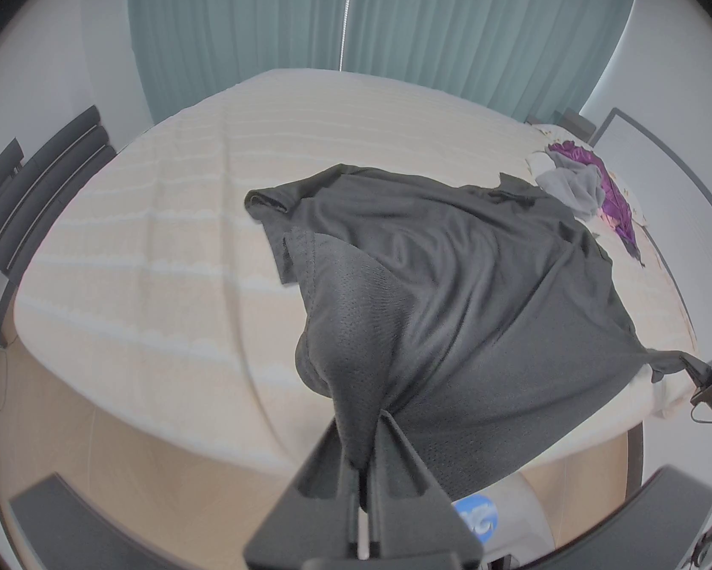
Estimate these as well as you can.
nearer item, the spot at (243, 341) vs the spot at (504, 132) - the spot at (243, 341)
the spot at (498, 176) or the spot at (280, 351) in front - the spot at (280, 351)
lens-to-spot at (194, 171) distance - 28 cm
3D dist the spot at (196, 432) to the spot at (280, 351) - 10 cm
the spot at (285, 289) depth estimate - 19 cm
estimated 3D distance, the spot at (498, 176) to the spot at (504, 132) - 50 cm
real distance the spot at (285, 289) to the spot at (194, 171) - 28 cm
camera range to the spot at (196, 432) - 13 cm
